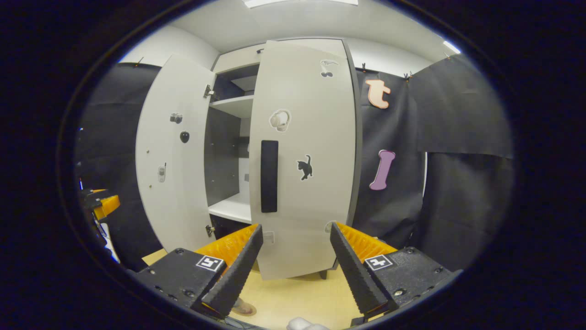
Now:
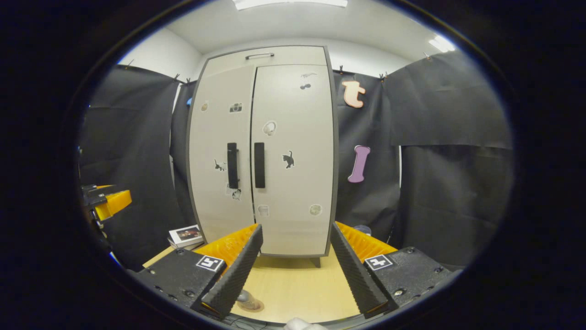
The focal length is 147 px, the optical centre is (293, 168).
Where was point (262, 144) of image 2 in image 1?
[275, 142]
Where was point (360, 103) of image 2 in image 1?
[386, 104]
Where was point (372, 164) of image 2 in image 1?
[397, 171]
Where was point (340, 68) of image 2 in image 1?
[363, 65]
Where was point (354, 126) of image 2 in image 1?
[379, 128]
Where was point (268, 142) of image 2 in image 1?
[283, 141]
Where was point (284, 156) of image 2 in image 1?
[301, 163]
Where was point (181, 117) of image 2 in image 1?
hidden
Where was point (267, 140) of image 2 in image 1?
[281, 138]
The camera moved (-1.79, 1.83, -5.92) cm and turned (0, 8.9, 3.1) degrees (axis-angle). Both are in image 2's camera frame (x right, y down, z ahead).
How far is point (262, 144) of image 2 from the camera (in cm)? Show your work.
Match in image 1: (275, 142)
Lens distortion: small
With the camera's turn undone = (275, 142) rotated by (0, -8.9, -3.1) degrees = (250, 143)
Shift in x = 250 − 262 = -12 px
Pixels from centre = 250 − 293 = -43 px
Depth = (focal length × move right − pixels from centre × move ahead) ÷ shift = (147 × (-1.79) − (-43) × (-5.92)) ÷ (-12) = (-263.13 − 254.56) ÷ (-12) = -517.69 ÷ (-12) = 43.1 cm
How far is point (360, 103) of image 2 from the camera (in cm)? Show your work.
Match in image 1: (386, 104)
Lens distortion: too large to triangulate
Estimated depth ≈ 95.4 cm
